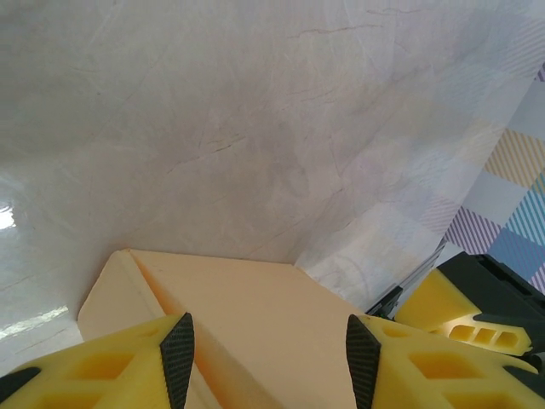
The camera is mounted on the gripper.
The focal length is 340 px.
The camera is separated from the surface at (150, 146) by 12.3 cm.
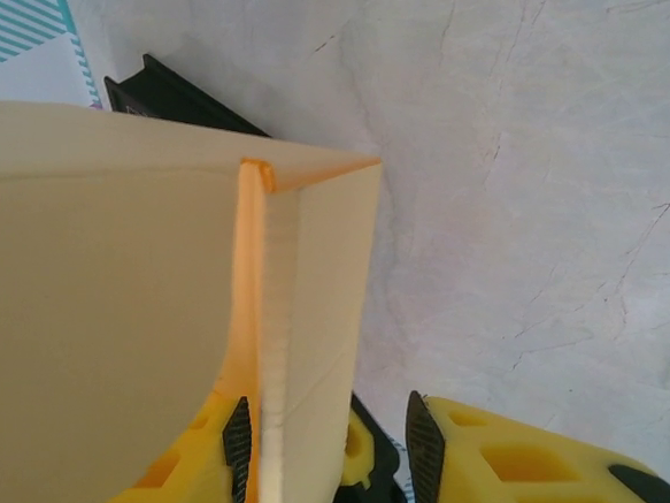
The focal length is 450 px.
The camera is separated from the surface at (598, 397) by 32.8 cm.
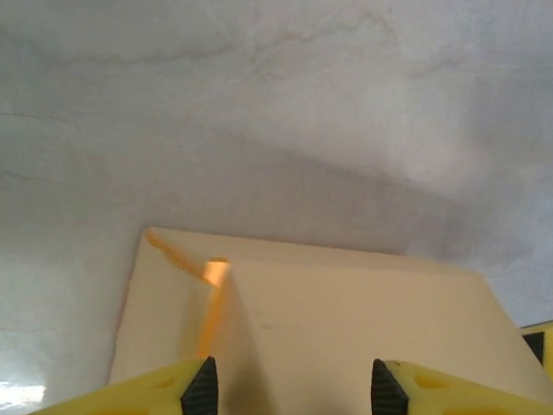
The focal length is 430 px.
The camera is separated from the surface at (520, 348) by 16.3 cm.
